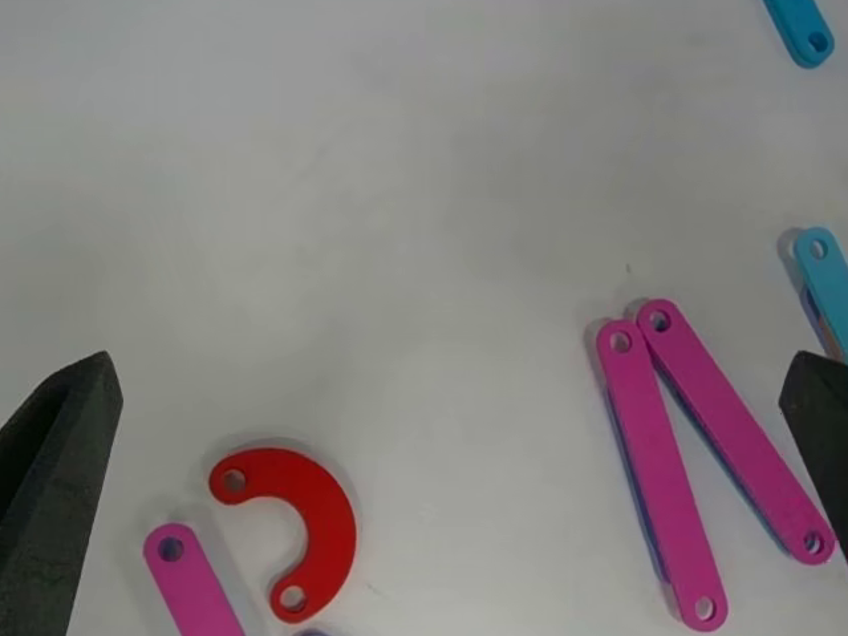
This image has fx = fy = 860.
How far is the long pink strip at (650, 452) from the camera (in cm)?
34.9
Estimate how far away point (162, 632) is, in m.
0.320
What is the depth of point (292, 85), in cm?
35.6
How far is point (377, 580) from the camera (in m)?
0.334
